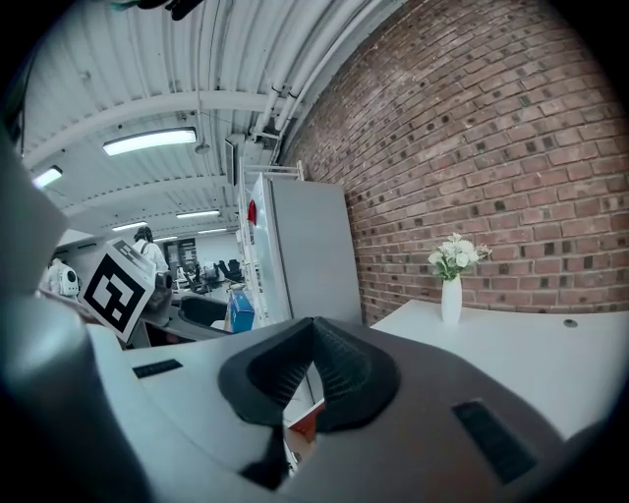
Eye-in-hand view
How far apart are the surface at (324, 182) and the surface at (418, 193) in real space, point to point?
~0.82 m

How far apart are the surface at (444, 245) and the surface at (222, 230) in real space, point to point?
~4.47 m

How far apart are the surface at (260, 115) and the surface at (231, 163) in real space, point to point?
~0.94 m

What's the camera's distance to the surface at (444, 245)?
~0.37 m

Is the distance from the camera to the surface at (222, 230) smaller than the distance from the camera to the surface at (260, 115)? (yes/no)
no

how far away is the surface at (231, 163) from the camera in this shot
~1.94 m

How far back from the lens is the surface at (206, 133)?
~1.44 m

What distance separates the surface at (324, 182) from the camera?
~1.25 m

